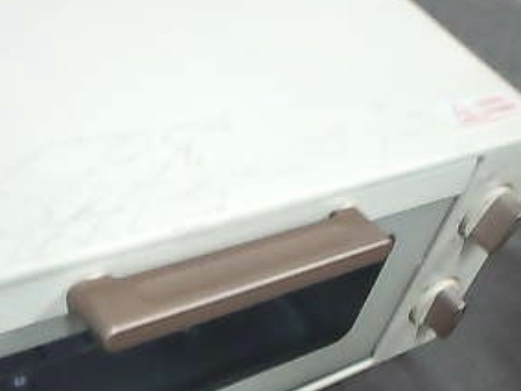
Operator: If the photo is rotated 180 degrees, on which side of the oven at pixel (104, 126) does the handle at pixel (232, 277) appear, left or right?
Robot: left
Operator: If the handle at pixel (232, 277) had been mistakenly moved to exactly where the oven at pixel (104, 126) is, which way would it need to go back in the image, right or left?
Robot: right
